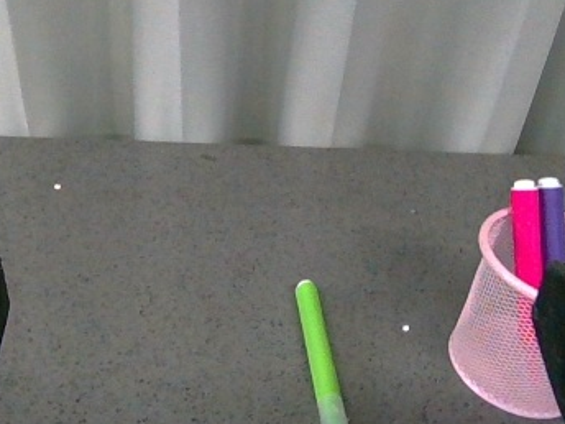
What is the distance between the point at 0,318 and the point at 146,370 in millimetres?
334

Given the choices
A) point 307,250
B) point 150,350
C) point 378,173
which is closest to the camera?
point 150,350

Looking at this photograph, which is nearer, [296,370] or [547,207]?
[547,207]

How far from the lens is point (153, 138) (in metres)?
0.64

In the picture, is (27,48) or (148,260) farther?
(27,48)

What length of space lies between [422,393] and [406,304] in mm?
76

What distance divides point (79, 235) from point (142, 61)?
0.18m

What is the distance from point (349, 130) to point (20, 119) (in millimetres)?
320

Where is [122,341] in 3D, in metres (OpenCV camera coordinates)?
(-0.106, 0.085, 0.432)

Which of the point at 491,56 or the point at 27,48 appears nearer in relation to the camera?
the point at 27,48

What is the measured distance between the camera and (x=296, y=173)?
61.8 cm

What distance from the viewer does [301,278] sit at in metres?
0.50

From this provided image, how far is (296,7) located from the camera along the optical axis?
0.58 meters

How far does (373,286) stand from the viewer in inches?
19.84

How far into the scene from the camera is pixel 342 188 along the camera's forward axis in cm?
60.6

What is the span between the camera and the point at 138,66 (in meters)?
0.59

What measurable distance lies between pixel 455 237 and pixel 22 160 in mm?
390

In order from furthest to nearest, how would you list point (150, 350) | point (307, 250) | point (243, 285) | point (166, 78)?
point (166, 78)
point (307, 250)
point (243, 285)
point (150, 350)

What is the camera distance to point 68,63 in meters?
0.60

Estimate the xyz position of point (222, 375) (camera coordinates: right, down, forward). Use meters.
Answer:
(-0.039, 0.102, 0.421)

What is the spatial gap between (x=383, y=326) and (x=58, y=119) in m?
0.37

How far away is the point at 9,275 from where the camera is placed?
1.530 ft

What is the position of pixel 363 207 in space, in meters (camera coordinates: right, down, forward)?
(0.069, -0.005, 0.585)
